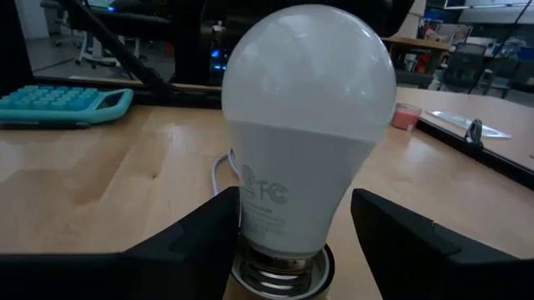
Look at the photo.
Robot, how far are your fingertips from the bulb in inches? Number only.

2.1

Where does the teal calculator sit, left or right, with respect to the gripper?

left

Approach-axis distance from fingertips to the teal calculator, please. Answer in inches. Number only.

10.5

